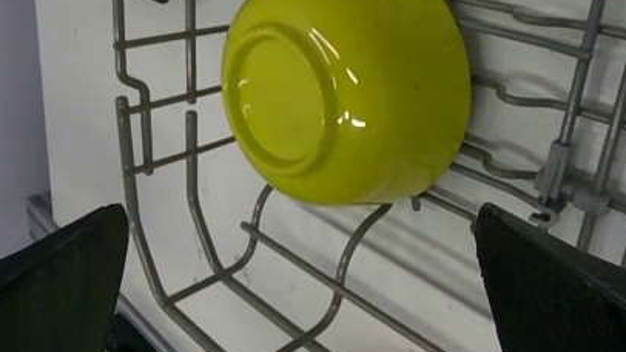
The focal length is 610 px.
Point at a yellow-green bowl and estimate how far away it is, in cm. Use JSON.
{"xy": [347, 71], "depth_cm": 21.2}
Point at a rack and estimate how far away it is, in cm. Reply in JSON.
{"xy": [577, 190], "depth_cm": 21.5}
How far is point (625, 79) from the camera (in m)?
0.195
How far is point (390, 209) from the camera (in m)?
0.290
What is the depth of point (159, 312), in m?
0.507
